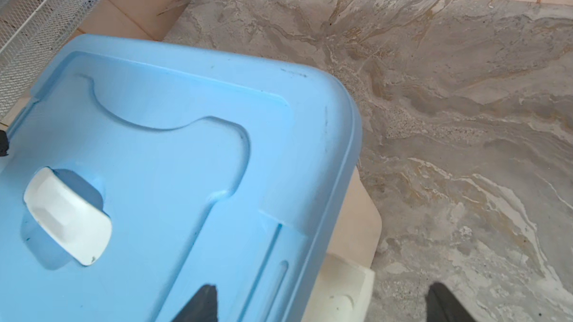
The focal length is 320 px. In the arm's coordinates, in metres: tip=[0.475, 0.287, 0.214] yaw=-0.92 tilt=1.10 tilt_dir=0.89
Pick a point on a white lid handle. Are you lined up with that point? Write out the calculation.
White lid handle: at (77, 224)
Spot straight below the gripper: (363, 311)
Gap right in the image ≈ -0.156 m
Gap up in the image ≈ 0.044 m
Image right, in the arm's axes = (cos(yaw), sin(yaw)) = (cos(-0.92), sin(-0.92)) = (0.606, -0.796)
Image up, in the arm's axes = (-sin(yaw), cos(yaw)) = (0.796, 0.606)
Move = gap right × image right + gap up × image up = -0.156 × (0.606, -0.796) + 0.044 × (0.796, 0.606) = (-0.060, 0.151) m
Goal = tip + move = (0.475, 0.287) + (-0.060, 0.151) = (0.415, 0.438) m
Distance to move = √((-0.060)² + 0.151²) = 0.162 m
Lined up (within 0.02 m)? 0.162 ≥ 0.02, so no
